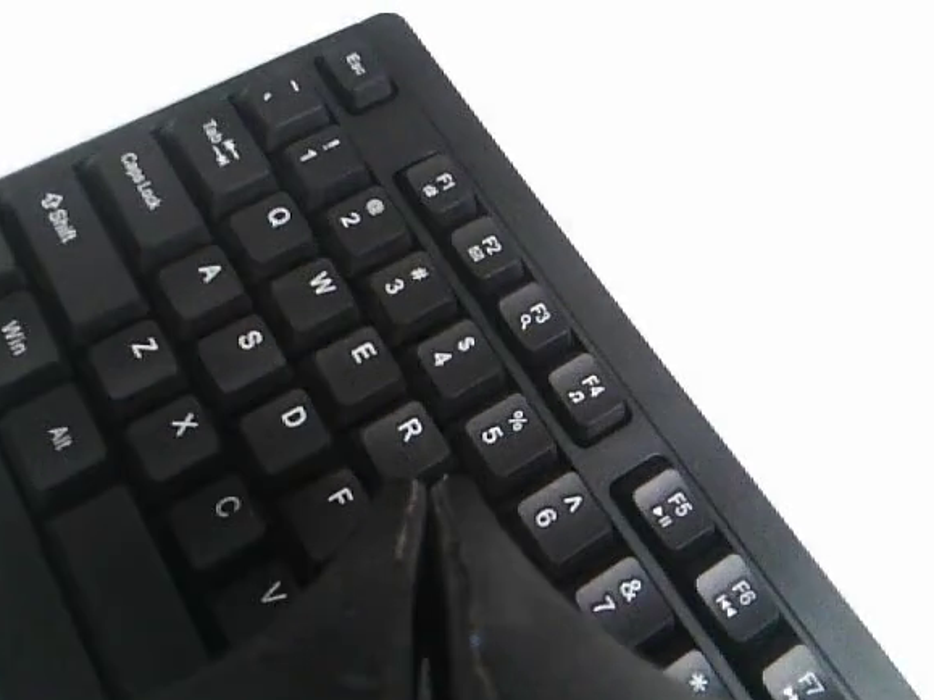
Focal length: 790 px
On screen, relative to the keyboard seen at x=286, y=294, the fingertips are lower.
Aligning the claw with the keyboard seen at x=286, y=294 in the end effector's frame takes 0.028 m to the left and 0.027 m up.
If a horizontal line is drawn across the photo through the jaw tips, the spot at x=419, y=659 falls below it.
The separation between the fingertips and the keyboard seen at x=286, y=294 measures 0.072 m.
